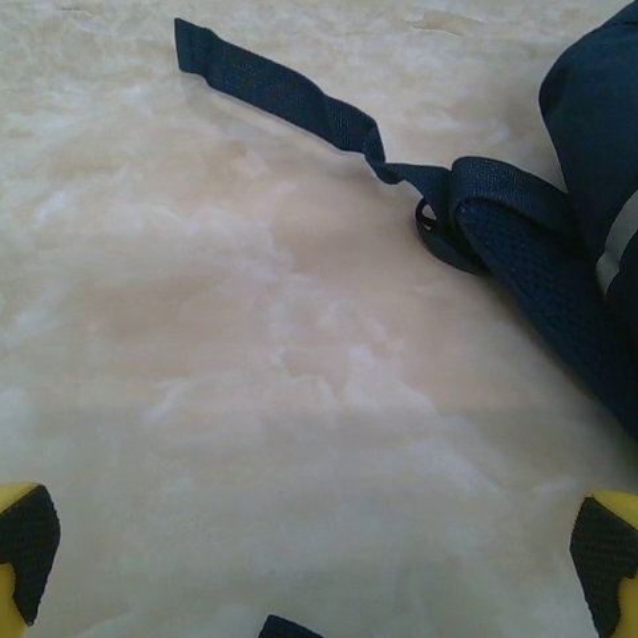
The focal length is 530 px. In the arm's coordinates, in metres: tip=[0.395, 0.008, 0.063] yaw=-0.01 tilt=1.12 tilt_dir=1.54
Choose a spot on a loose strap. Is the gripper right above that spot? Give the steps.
Loose strap: pixel (278, 93)
Where the gripper would land: (302, 578)
Offset right in the image ~ -0.016 m
Offset up in the image ~ 0.200 m
Image right, in the arm's axes = (cos(yaw), sin(yaw)) = (cos(-0.01), sin(-0.01)) = (1.000, -0.010)
Image up, in the arm's axes = (-sin(yaw), cos(yaw)) = (0.010, 1.000)
Move = offset right * image right + offset up * image up = -0.016 * (1.000, -0.010) + 0.200 * (0.010, 1.000) = (-0.014, 0.200) m
Goal = tip + move = (0.395, 0.008) + (-0.014, 0.200) = (0.381, 0.208) m
Distance to move = sqrt((-0.014)**2 + 0.200**2) = 0.200 m
Lined up (within 0.02 m)? 0.200 >= 0.02, so no
